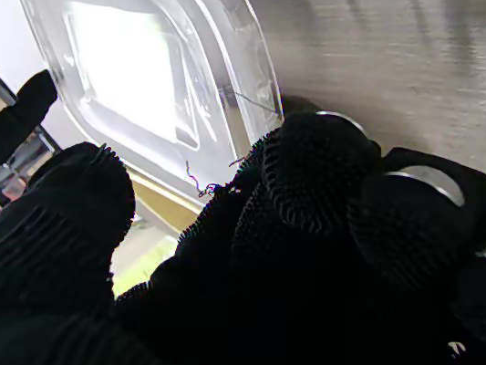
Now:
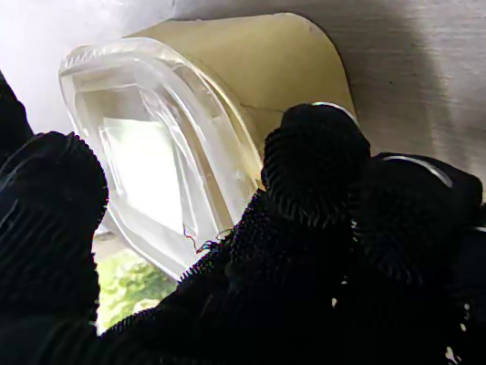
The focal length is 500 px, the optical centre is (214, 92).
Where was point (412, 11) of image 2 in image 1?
[408, 111]
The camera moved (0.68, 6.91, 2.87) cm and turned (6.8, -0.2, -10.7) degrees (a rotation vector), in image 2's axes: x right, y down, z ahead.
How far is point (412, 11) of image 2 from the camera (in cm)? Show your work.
Match in image 1: (408, 111)
Lens distortion: small
Without the rotation = (408, 111) rotated by (-6.8, 0.2, 10.7) degrees = (401, 207)
Shift in y = 207 - 11 = 196 px
Pixels from centre = 207 - 92 = 115 px
Depth = (focal length · move down - pixels from centre · move ahead) / shift = (500 · 6.91 - 115 · 2.87) / 196 = (3455 - 330.05) / 196 = 3124.95 / 196 = 15.9 cm
